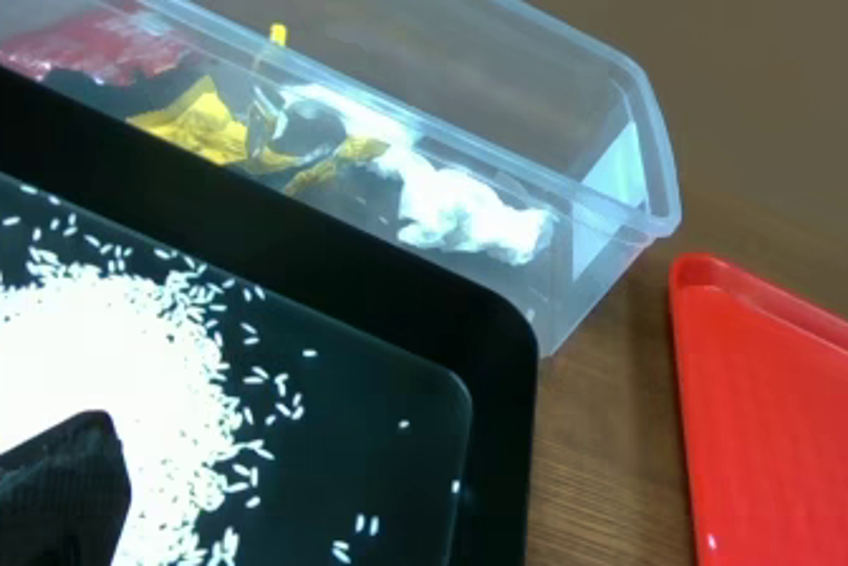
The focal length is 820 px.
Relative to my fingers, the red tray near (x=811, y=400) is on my right.
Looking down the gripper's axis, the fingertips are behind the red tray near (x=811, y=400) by 29.5 cm.
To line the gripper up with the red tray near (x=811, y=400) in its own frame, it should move 16.3 cm to the right and 25.9 cm down.
